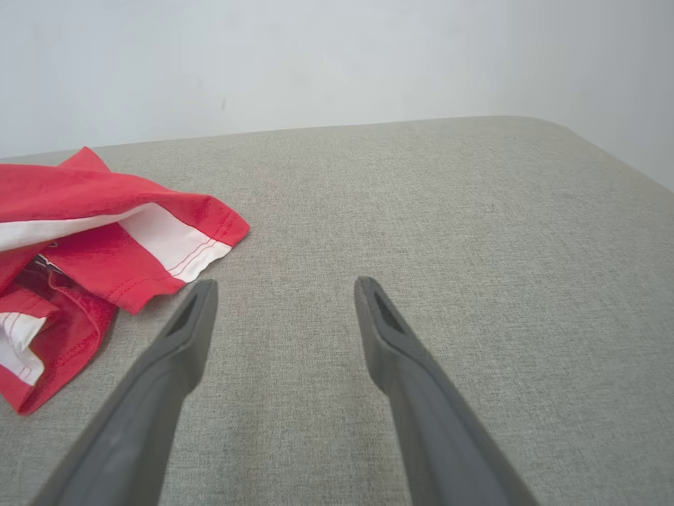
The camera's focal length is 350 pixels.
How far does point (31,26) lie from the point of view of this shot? Point (31,26) sits about 49.1 cm away.
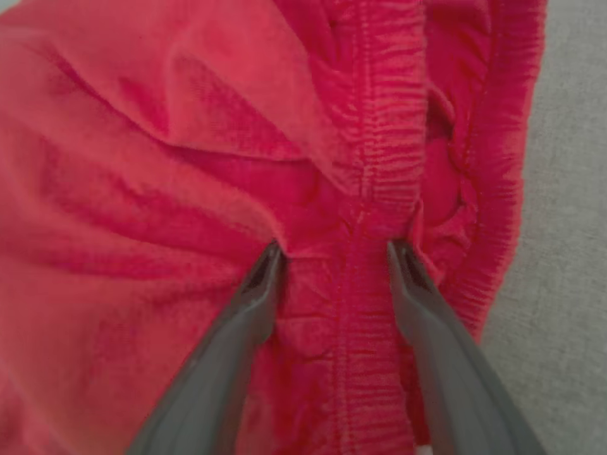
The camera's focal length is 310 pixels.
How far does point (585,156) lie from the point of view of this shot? Point (585,156) sits about 11.2 cm away.
